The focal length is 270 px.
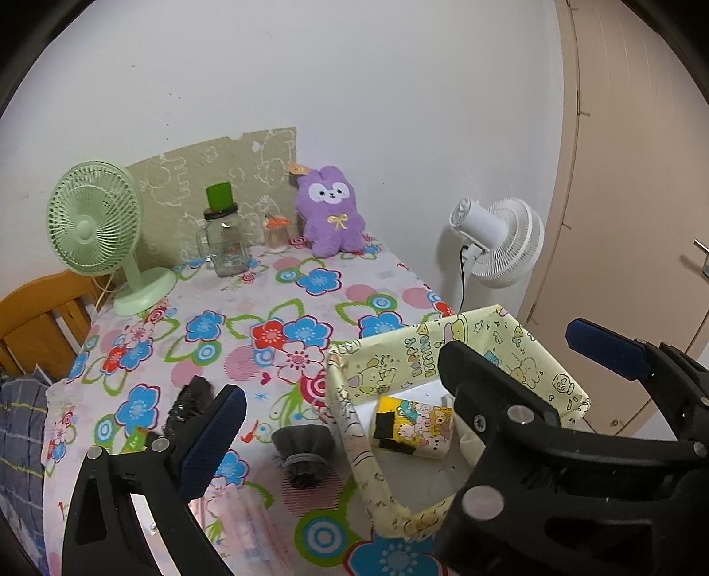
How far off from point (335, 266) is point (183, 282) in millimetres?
341

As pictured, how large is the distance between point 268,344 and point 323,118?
1.735 feet

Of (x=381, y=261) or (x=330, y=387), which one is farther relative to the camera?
(x=381, y=261)

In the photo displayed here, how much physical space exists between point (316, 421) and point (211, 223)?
40.8 centimetres

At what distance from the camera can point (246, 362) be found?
1.117 feet

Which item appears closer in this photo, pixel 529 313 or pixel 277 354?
pixel 277 354

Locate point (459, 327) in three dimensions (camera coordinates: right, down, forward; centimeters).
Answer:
(10.3, 1.8, 26.2)

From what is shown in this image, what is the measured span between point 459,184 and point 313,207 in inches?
19.99

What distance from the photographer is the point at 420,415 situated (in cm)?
23.9

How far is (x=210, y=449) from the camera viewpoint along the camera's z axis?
7.7cm

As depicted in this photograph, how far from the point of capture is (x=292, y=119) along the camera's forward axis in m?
0.51

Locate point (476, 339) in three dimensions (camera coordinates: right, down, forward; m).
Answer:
(0.131, 0.033, 0.281)

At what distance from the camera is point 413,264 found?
0.88 metres

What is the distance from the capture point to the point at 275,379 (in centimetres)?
32.0

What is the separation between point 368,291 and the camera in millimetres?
472

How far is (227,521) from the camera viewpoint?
0.17 metres

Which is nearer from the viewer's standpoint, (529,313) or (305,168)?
(305,168)
